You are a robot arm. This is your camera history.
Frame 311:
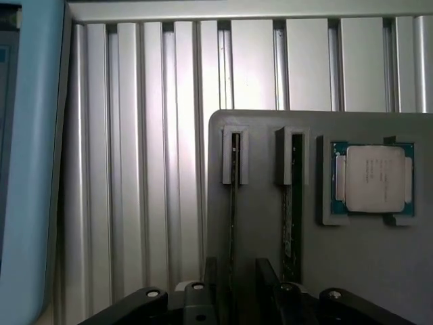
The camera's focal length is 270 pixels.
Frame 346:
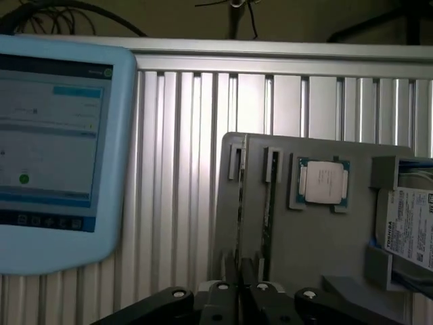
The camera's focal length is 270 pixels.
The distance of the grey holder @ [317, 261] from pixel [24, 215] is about 30 cm.
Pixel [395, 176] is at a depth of 24 cm.
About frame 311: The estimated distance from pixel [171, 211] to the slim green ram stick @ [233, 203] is 5 cm.
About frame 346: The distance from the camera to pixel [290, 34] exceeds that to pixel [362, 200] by 88 cm.
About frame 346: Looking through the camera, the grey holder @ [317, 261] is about 28 cm away.
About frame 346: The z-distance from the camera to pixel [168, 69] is 29 cm.
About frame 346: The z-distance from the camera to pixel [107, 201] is 25 cm.
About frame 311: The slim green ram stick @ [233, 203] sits 17 cm from the camera.
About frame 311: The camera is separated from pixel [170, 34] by 19 cm.
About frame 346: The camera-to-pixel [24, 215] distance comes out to 25 cm.
